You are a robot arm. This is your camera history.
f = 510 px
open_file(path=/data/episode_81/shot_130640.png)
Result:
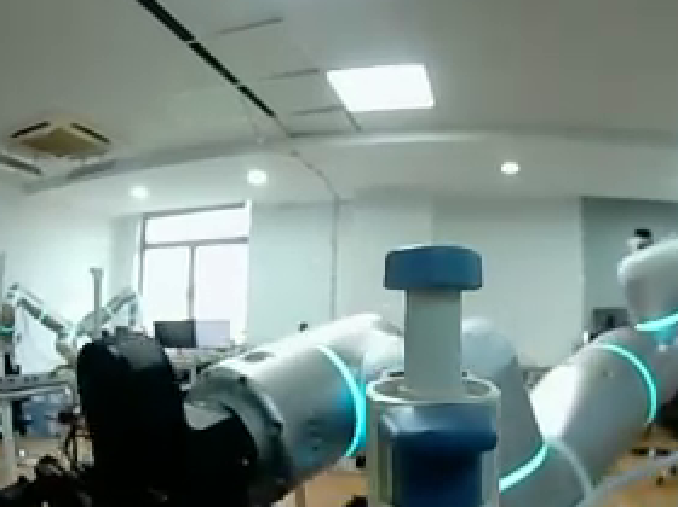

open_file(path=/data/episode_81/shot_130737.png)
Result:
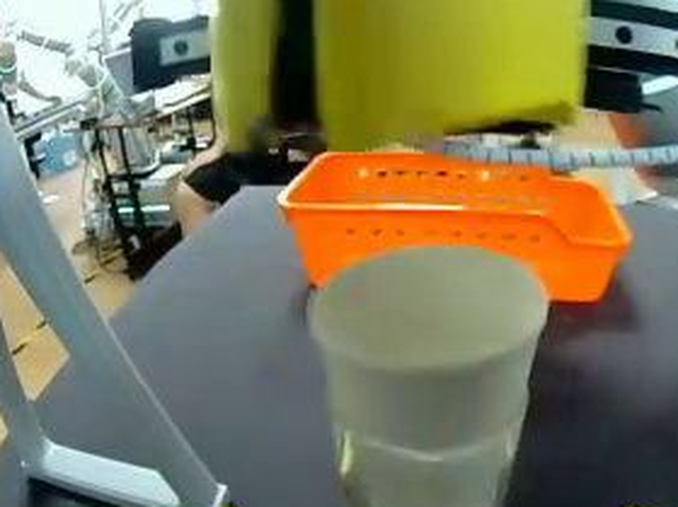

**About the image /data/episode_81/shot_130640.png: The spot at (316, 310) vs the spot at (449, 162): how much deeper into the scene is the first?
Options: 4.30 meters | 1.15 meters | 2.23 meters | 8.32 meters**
1.15 meters

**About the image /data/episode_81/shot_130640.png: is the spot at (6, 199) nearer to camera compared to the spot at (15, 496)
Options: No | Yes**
No

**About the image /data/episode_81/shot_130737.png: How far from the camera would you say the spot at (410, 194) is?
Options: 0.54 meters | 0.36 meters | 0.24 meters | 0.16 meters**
0.54 meters

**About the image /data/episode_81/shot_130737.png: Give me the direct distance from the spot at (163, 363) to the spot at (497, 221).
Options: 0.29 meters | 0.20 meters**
0.29 meters

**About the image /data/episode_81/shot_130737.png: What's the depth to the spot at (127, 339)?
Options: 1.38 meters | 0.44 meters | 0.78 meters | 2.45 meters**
0.44 meters

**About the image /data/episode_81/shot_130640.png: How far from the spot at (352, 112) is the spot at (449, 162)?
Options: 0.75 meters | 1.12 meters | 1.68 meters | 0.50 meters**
1.12 meters

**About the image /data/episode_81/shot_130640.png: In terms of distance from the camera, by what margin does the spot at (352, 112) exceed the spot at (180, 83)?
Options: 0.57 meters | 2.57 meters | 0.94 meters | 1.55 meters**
0.57 meters

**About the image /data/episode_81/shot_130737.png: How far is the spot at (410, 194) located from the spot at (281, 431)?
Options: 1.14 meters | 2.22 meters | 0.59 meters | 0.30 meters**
0.30 meters

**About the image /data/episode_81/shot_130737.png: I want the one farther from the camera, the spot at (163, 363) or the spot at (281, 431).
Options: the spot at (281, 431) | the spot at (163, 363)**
the spot at (163, 363)

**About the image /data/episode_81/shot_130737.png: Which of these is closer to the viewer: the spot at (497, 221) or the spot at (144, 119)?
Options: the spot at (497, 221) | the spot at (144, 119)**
the spot at (497, 221)

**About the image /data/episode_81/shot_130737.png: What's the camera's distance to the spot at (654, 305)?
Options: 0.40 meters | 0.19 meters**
0.40 meters

